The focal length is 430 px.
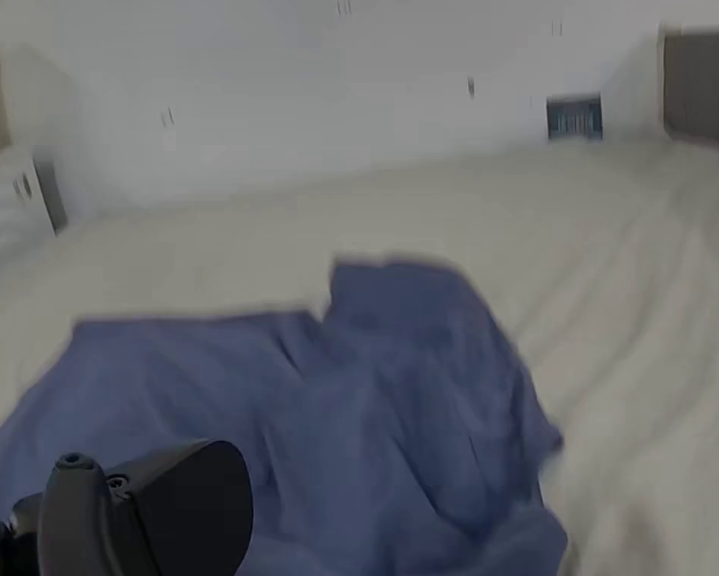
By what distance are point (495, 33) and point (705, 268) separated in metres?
0.972

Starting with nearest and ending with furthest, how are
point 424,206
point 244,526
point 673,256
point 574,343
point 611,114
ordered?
point 244,526 < point 574,343 < point 673,256 < point 424,206 < point 611,114

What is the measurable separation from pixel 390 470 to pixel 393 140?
1.103m

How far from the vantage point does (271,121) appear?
4.138ft

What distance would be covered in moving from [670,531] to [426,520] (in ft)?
0.503

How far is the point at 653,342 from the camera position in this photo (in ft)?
1.057

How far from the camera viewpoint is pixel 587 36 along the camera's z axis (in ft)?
3.220

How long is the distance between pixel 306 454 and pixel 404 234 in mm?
421

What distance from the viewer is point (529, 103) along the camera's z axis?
111.3 centimetres

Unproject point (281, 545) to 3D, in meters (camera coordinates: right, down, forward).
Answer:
(-0.060, 0.164, 0.251)

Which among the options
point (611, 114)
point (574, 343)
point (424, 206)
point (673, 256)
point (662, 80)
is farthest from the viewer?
point (611, 114)

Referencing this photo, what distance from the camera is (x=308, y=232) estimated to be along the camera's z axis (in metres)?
0.763

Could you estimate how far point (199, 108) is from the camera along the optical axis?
1.274m

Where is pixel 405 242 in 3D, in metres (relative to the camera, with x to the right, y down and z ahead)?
(0.067, -0.067, 0.635)

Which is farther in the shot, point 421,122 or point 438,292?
point 421,122

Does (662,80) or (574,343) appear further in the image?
(662,80)

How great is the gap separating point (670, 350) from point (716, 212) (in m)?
0.325

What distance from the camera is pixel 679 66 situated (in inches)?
32.07

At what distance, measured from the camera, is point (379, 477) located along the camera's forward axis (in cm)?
28.2

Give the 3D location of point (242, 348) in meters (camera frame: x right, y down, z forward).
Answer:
(-0.131, 0.067, 0.470)

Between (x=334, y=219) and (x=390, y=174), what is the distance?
0.963 ft

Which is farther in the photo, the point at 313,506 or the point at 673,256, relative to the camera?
the point at 673,256

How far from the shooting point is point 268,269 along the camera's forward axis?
2.155 feet
